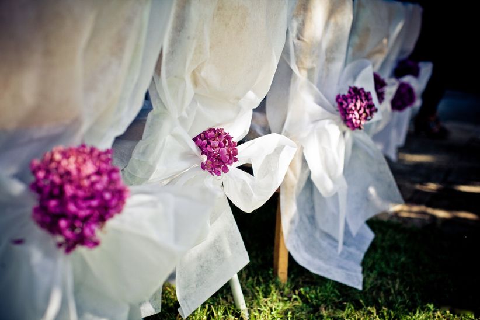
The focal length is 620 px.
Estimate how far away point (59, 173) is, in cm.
85.4
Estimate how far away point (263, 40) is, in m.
1.023
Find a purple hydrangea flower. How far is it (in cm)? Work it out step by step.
Position in the image: (76, 194)
Endpoints: (69, 252), (82, 145)
Apparent span = √((82 − 69)² + (252 − 145)²) = 108 px
True span ≈ 15.0 cm
Distance = focal length × true span / apparent span = 620 × 15.0 / 108 = 86.1 cm
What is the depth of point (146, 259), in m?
0.892
